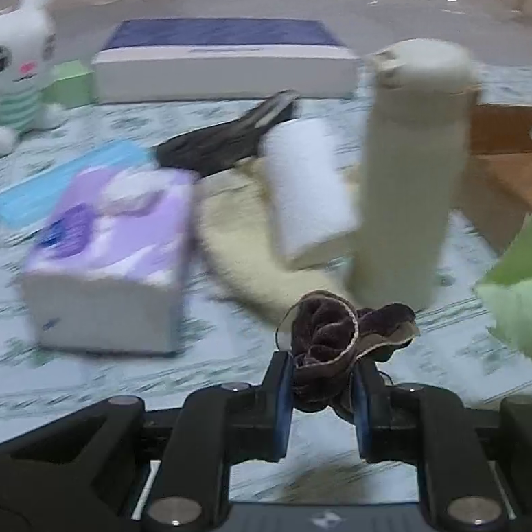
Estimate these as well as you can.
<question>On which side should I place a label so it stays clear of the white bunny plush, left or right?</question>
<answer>right</answer>
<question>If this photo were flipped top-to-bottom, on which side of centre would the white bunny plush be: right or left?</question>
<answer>left</answer>
